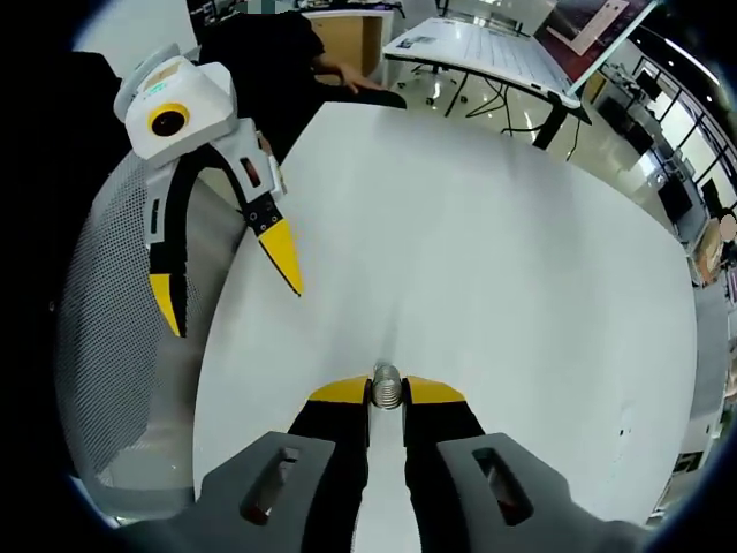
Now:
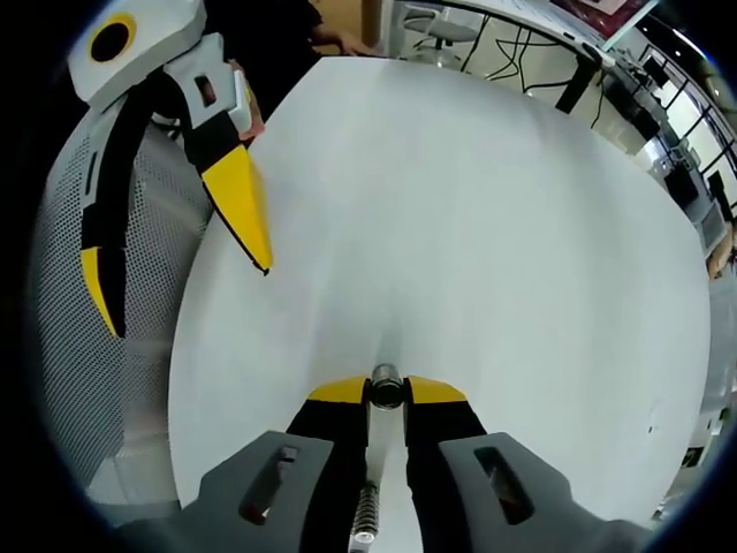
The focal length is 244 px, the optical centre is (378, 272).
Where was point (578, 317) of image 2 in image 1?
[536, 329]
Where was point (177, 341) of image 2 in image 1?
[209, 349]
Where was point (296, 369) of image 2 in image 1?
[311, 365]
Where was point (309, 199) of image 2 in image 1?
[320, 237]
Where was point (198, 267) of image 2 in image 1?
[229, 286]
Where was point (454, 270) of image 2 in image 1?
[429, 293]
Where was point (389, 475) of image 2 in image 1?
[380, 450]
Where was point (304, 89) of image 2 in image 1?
[312, 133]
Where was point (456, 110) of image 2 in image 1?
[440, 156]
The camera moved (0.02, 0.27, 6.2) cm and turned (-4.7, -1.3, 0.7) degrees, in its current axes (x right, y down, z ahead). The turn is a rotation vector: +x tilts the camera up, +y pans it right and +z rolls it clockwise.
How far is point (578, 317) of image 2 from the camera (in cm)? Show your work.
Match in image 1: (536, 329)
Lens distortion: too large to triangulate
Estimated depth ≈ 16.0 cm
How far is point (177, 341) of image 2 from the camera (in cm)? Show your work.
Match in image 1: (209, 349)
Lens distortion: too large to triangulate
Estimated depth ≈ 14.9 cm
